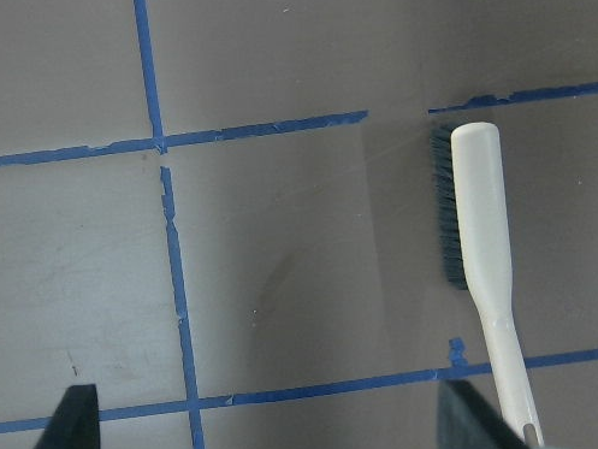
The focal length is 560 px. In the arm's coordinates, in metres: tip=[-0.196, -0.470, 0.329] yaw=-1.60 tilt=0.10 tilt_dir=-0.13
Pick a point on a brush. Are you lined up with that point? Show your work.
Brush: pixel (467, 149)
Going straight down, the gripper lands at: (235, 255)
Gap right in the image ≈ 0.184 m
Gap up in the image ≈ 0.086 m
Image right, in the arm's axes = (cos(yaw), sin(yaw)) = (cos(-1.60), sin(-1.60)) = (-0.029, -1.000)
Image up, in the arm's axes = (-sin(yaw), cos(yaw)) = (1.000, -0.029)
Move = gap right * image right + gap up * image up = 0.184 * (-0.029, -1.000) + 0.086 * (1.000, -0.029) = (0.081, -0.186) m
Goal = tip + move = (-0.196, -0.470) + (0.081, -0.186) = (-0.115, -0.656) m
Distance to move = sqrt(0.081^2 + (-0.186)^2) = 0.203 m
Lined up (within 0.02 m)? 0.203 >= 0.02, so no
